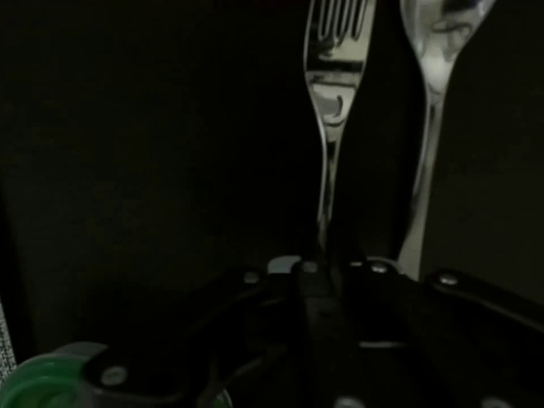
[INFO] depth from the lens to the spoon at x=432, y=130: 0.159 m
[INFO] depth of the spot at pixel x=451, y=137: 0.162 m
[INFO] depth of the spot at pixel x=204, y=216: 0.165 m
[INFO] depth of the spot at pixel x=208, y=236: 0.168 m
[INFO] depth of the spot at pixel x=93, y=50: 0.143 m
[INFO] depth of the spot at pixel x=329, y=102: 0.153 m
